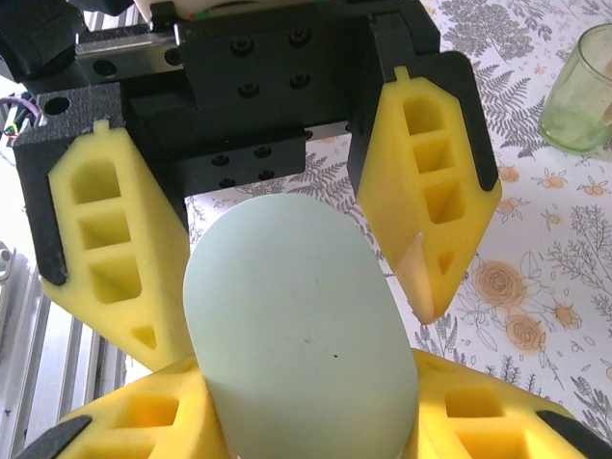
Prompt: What depth would a depth sensor at the camera report for the bench at (537,286)? Answer in m.
Response: 0.310

Prompt: hey which is further back, pixel (138,205) or the green cup at (580,90)
Response: green cup at (580,90)

Prompt: Guess how far the mint charging case at (285,286) is from the lens. Answer in m.
Response: 0.072

Prompt: Report the depth value at pixel (223,287). Answer in m.
Response: 0.073

